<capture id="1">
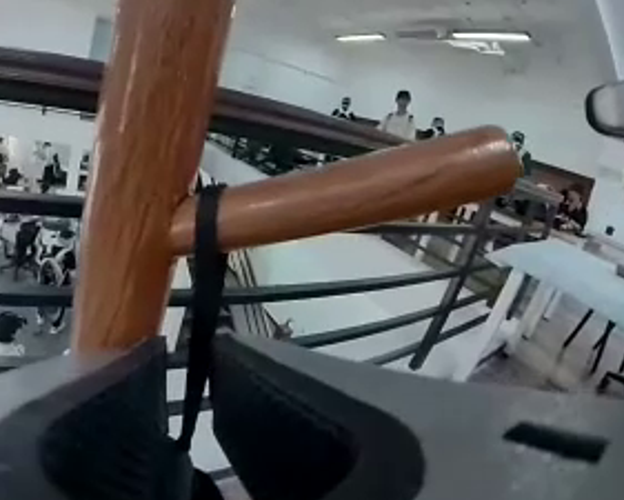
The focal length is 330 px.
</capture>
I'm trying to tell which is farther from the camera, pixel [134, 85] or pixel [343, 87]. Pixel [343, 87].
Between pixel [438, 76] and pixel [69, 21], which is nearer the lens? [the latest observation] Pixel [69, 21].
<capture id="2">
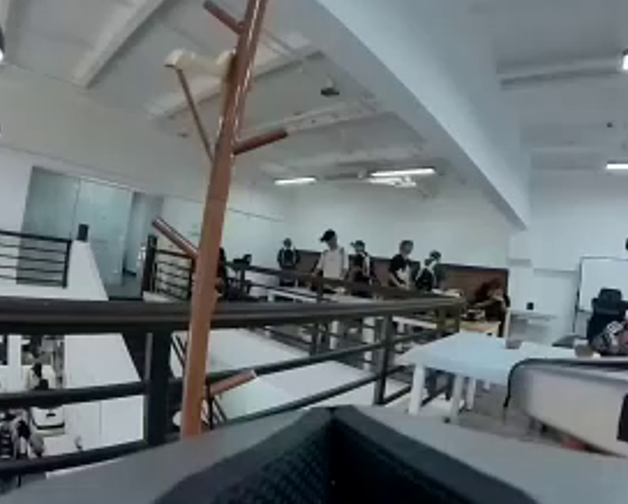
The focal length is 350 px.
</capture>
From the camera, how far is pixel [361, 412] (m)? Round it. 0.10 m.
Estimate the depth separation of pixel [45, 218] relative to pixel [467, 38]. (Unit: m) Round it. 2.63 m.
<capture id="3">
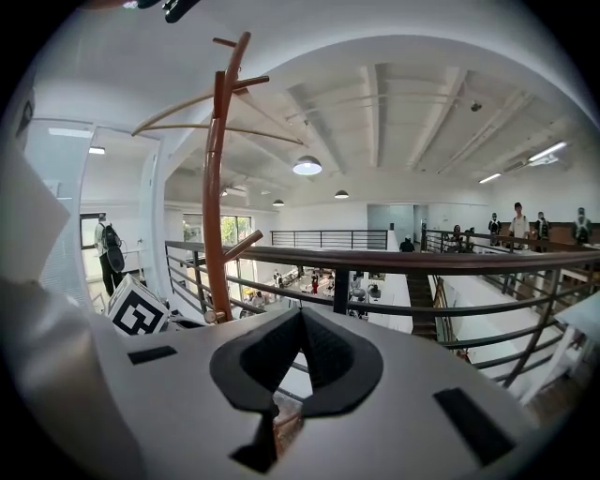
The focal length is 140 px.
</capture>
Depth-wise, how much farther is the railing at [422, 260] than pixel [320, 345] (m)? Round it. 0.34 m.
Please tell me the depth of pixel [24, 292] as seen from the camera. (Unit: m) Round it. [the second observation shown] 4.60 m.
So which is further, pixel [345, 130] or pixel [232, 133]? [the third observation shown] Pixel [345, 130].
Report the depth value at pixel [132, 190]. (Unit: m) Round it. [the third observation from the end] 0.08 m.
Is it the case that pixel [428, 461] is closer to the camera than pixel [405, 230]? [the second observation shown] Yep.
